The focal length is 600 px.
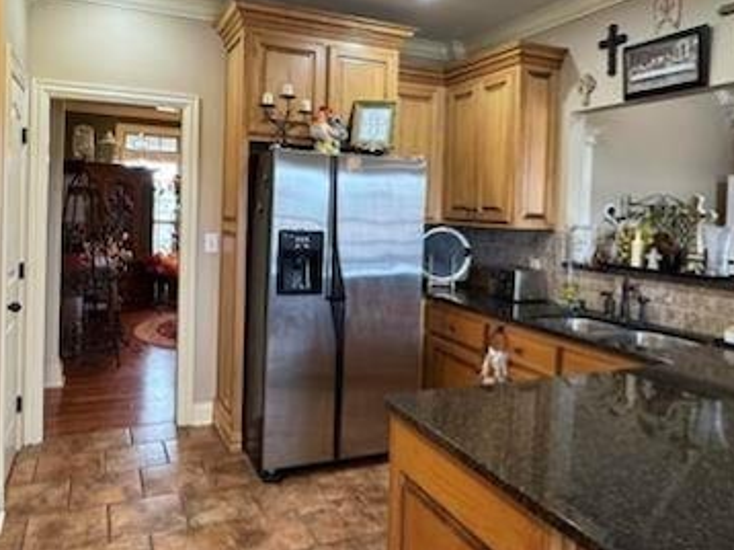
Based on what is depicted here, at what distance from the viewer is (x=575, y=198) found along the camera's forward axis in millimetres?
3692

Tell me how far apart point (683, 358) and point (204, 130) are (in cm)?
288

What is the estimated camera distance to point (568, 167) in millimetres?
3705

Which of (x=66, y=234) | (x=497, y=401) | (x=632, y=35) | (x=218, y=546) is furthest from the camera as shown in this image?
(x=66, y=234)

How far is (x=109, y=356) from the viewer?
5.59 meters

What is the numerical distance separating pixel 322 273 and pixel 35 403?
6.23 feet

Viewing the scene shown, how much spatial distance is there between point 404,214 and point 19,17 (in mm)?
2241

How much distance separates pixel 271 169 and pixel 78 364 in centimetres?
328

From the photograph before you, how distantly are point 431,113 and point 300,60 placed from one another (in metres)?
1.16

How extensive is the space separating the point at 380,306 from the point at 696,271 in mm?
1617

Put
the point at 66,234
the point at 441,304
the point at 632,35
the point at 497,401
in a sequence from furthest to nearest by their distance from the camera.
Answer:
1. the point at 66,234
2. the point at 441,304
3. the point at 632,35
4. the point at 497,401

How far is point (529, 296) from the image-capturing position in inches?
148

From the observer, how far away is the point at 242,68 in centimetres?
329

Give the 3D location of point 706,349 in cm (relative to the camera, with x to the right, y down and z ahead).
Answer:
(143, 30, 263)

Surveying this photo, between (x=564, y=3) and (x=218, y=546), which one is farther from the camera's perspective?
(x=564, y=3)

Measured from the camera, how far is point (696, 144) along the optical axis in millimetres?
3198

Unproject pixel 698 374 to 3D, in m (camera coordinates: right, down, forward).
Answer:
(1.12, 0.32, 2.12)

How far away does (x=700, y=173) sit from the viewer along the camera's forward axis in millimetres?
3178

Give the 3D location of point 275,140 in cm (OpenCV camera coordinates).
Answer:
(-53, -79, 342)

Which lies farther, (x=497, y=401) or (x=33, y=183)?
(x=33, y=183)

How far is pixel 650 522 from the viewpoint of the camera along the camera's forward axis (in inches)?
41.4

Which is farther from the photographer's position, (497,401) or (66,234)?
(66,234)

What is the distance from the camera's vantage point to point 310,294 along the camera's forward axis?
324 centimetres
